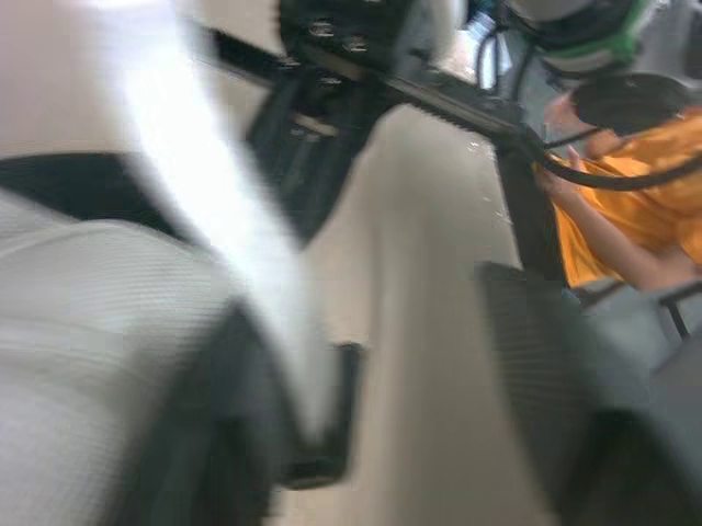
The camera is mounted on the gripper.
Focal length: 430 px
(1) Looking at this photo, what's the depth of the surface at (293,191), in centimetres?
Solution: About 12.7 centimetres
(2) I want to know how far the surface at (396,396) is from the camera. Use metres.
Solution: About 0.175 metres
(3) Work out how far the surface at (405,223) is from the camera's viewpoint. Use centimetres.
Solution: About 23.3 centimetres
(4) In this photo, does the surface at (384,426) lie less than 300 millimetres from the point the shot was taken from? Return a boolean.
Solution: True
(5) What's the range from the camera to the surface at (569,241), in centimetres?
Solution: About 89.9 centimetres
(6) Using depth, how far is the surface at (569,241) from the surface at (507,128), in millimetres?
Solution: About 863 millimetres
